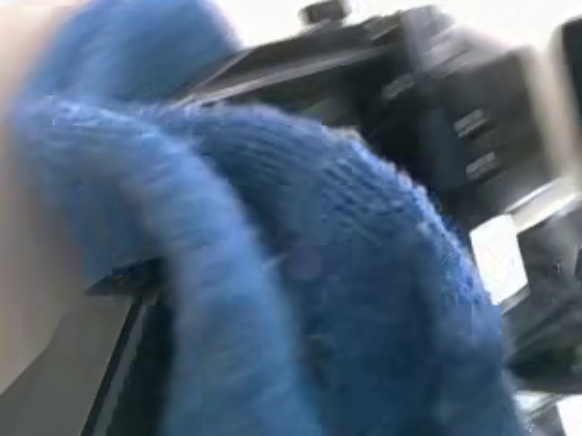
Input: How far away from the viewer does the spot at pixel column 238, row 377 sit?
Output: The camera's distance to the spot at pixel column 238, row 377 comes out to 0.074 meters.
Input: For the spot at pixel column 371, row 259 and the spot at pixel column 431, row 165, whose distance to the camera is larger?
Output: Of the spot at pixel column 371, row 259 and the spot at pixel column 431, row 165, the more remote from the camera is the spot at pixel column 431, row 165.
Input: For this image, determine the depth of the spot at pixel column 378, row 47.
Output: The camera sees the spot at pixel column 378, row 47 at a depth of 0.166 meters.
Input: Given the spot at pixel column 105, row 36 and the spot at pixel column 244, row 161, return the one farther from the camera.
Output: Of the spot at pixel column 105, row 36 and the spot at pixel column 244, row 161, the more remote from the camera is the spot at pixel column 105, row 36.
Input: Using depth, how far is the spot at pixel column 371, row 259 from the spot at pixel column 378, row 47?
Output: The spot at pixel column 371, row 259 and the spot at pixel column 378, row 47 are 0.092 meters apart.
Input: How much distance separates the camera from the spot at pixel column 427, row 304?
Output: Relative to the camera, the spot at pixel column 427, row 304 sits at a depth of 0.083 meters.
